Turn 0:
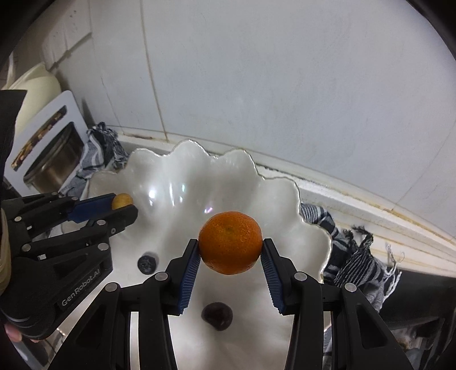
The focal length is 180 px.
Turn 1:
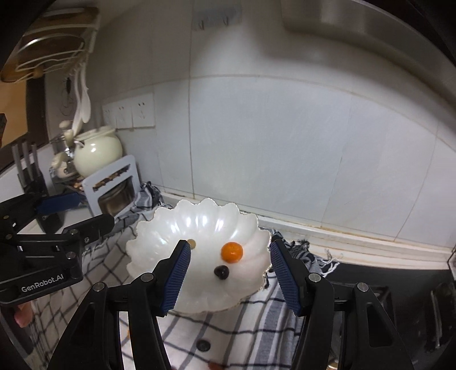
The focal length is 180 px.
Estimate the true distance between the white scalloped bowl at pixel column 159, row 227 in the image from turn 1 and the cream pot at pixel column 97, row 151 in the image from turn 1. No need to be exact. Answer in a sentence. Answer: It comes to 0.27 meters.
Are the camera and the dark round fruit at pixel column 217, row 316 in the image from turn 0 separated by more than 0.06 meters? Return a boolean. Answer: true
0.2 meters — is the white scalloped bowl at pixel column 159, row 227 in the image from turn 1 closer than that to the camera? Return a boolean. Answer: false
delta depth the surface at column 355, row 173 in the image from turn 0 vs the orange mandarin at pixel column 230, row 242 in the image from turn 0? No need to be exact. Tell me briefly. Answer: Close to 0.06 meters.
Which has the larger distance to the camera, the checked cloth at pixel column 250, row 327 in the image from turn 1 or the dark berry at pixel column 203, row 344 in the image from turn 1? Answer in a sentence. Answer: The checked cloth is the farther one.
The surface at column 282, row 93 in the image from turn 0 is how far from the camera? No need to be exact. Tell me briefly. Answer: About 0.14 meters from the camera.
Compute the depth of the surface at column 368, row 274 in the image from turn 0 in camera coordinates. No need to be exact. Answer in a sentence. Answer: The surface at column 368, row 274 in the image from turn 0 sits about 0.13 meters away.
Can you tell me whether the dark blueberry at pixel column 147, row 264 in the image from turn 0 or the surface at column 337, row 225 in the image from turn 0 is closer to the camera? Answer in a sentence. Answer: I'd say the dark blueberry at pixel column 147, row 264 in the image from turn 0.
